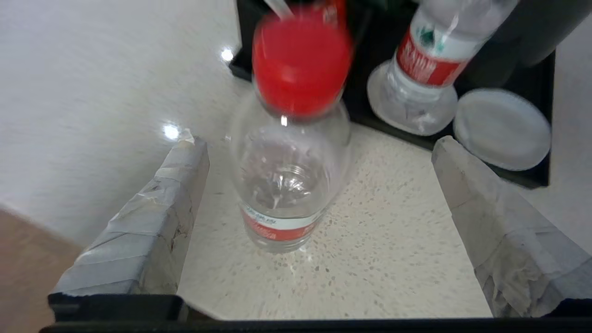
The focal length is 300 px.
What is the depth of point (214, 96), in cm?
31.9
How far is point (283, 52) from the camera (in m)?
0.092
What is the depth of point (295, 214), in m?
0.156
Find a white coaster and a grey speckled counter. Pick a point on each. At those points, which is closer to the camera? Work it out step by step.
White coaster: pixel (501, 130), depth ≈ 30.9 cm
Grey speckled counter: pixel (393, 241), depth ≈ 27.0 cm
Depths: 27.0 < 30.9
Closer to the camera: grey speckled counter
